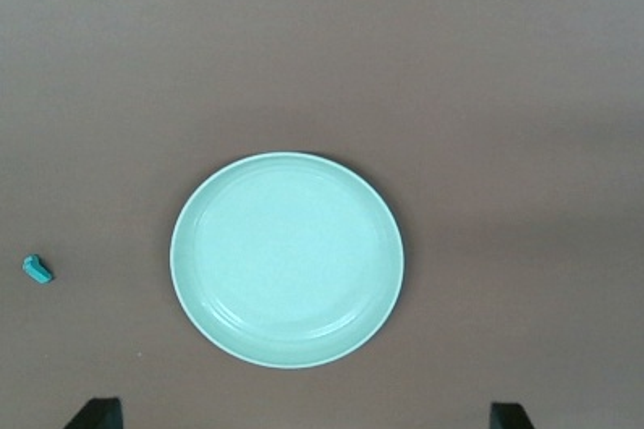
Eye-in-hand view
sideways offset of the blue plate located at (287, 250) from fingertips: left by 4.4 centimetres
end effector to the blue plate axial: 38.7 centimetres
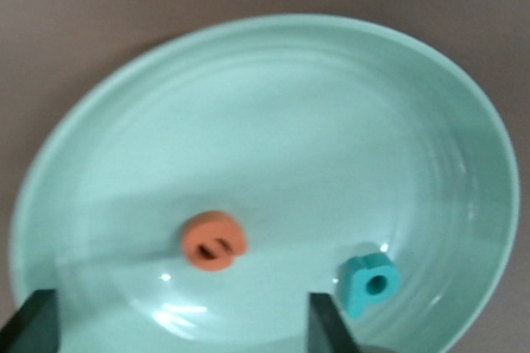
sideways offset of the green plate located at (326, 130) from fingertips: right by 5.5 centimetres
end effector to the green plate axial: 2.6 centimetres
